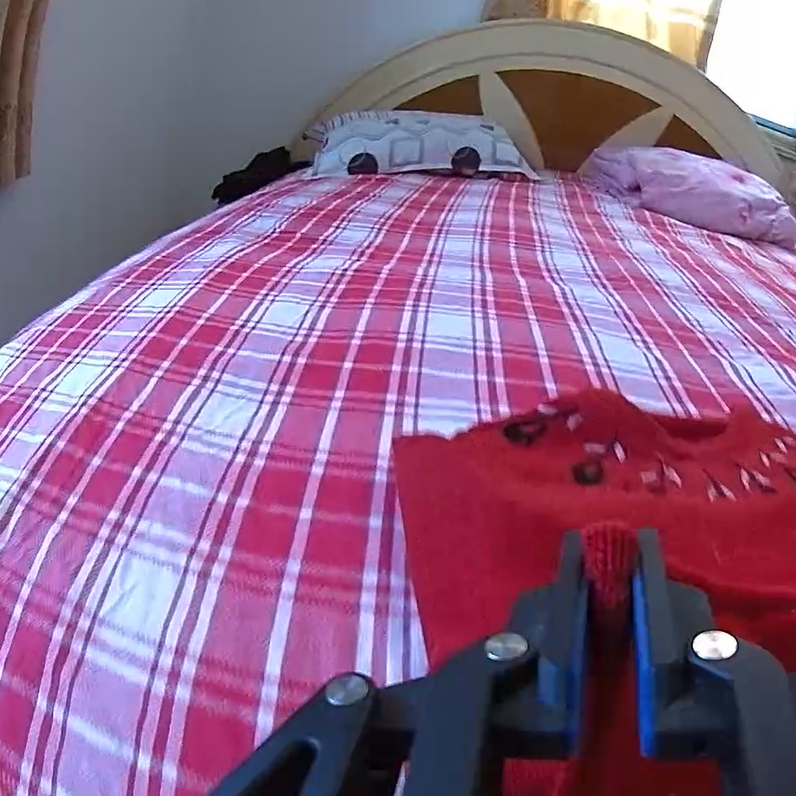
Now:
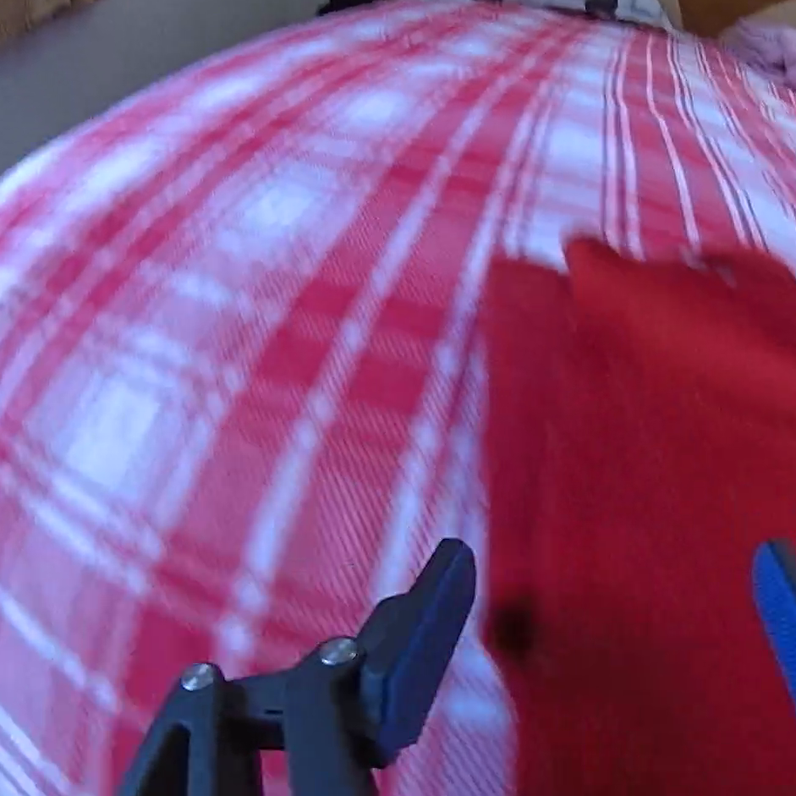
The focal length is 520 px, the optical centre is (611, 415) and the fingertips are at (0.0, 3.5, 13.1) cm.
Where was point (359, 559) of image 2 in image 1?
[340, 661]
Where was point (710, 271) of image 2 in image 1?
[562, 420]
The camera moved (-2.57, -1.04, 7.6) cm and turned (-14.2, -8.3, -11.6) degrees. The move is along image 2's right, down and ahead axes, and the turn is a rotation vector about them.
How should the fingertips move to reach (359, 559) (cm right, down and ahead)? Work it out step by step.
In image 1: (340, 661)
Lens distortion: too large to triangulate
Depth ≈ 13.6 cm
Right of the camera ≈ -7.4 cm
Down from the camera ≈ 4.2 cm
Offset = (right, down, depth) - fingertips = (-7.4, 4.2, 13.6) - (0.0, 3.5, 13.1) = (-7.4, 0.7, 0.5) cm
Would closing now pinch that exact spot? no
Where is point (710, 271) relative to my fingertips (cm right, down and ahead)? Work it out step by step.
In image 1: (562, 420)
Lens distortion: small
Without the rotation = (562, 420) rotated by (14.2, 8.3, 11.6) degrees = (650, 287)
Shift in x = 650 - 710 = -60 px
Pixels from centre = 650 - 611 = 39 px
Depth = (focal length * move right - pixels from centre * move ahead) / shift = (520 * (-2.57) - 39 * 7.6) / (-60) = (-1336.4 - 296.4) / (-60) = -1632.8 / (-60) = 27.2 cm
Right of the camera ≈ 5.4 cm
Down from the camera ≈ -7.8 cm
Offset = (right, down, depth) - fingertips = (5.4, -7.8, 27.2) - (0.0, 3.5, 13.1) = (5.4, -11.3, 14.1) cm
Would closing now pinch that exact spot? no
